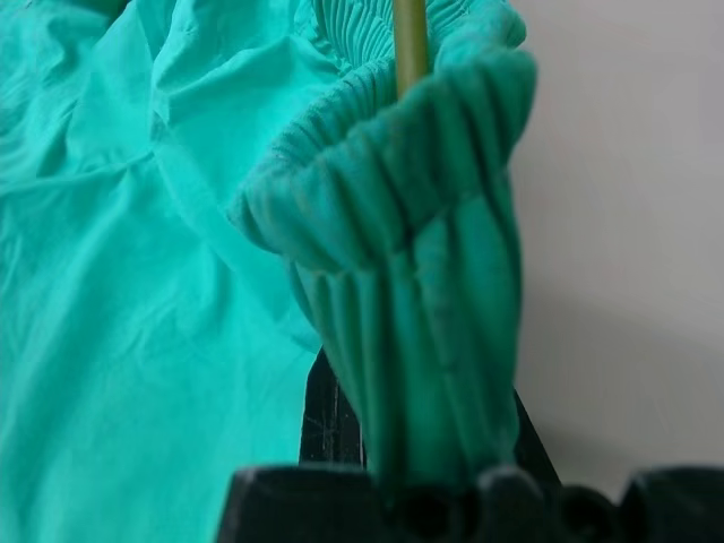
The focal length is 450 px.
- What's the depth to the point at (589, 244)?
A) 21 cm
B) 45 cm
C) 10 cm
- A) 21 cm
- Give me the depth of the point at (644, 353).
A) 19 cm
B) 73 cm
C) 38 cm
- A) 19 cm
- the depth at the point at (44, 258)?
A) 49 cm
B) 10 cm
C) 29 cm
D) 17 cm
- D) 17 cm
- How far from the camera would you say the point at (406, 481) is?
A) 4 cm
B) 7 cm
C) 11 cm
- B) 7 cm
- What distance is there between the point at (120, 169) and the point at (406, 481)?
A) 34 cm
B) 18 cm
C) 66 cm
- B) 18 cm
